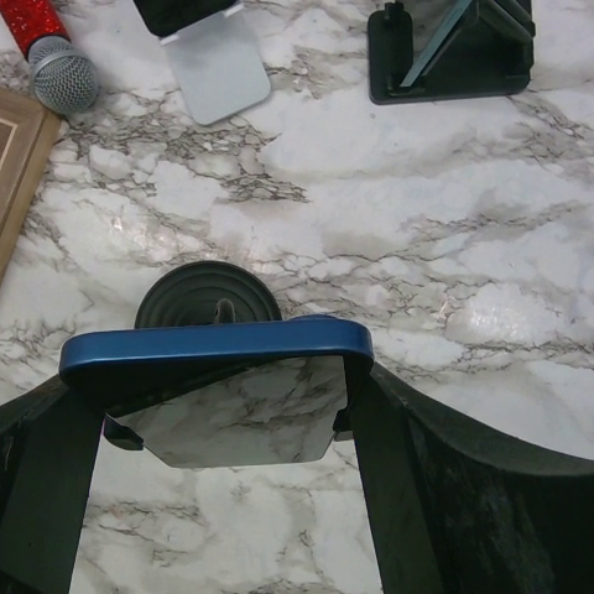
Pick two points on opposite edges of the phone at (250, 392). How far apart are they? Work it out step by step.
True size ≈ 7.0 cm
Opposite edges: (99, 404), (358, 385)
Size in pixels = √((358 − 99)² + (404 − 385)²) = 260 px
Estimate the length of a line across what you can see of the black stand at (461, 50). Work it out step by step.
True size ≈ 11.2 cm
Opposite edges: (369, 54), (533, 48)
Size in pixels = √((533 − 369)² + (54 − 48)²) = 164 px
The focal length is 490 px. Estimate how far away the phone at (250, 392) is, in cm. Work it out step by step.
Depth = focal length × true size / size in pixels = 490 × 7.0 / 260 = 13.2 cm
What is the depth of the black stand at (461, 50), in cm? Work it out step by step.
Depth = focal length × true size / size in pixels = 490 × 11.2 / 164 = 33.5 cm
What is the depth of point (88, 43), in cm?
40.4
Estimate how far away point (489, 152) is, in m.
0.362
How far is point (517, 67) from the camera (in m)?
0.344
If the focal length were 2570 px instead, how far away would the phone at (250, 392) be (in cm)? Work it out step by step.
Depth = focal length × true size / size in pixels = 2570 × 7.0 / 260 = 69.2 cm
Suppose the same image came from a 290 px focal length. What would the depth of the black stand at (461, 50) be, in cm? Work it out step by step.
Depth = focal length × true size / size in pixels = 290 × 11.2 / 164 = 19.8 cm
